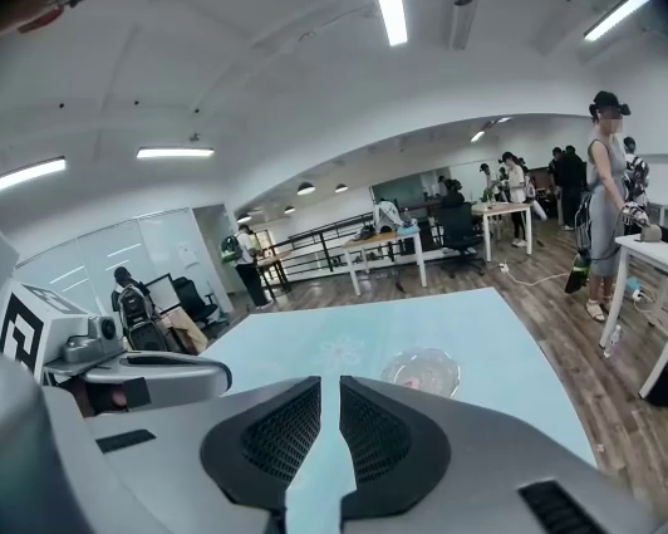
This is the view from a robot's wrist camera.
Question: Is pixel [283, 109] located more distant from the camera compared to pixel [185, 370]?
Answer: Yes.

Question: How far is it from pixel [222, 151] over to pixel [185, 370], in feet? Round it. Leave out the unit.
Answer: 15

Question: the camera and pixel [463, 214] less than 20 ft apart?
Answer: Yes.

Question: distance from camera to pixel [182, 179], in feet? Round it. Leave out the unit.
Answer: 10

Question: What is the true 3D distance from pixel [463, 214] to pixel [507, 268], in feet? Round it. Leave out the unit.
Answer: 3

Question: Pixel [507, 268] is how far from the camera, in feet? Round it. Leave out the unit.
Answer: 6

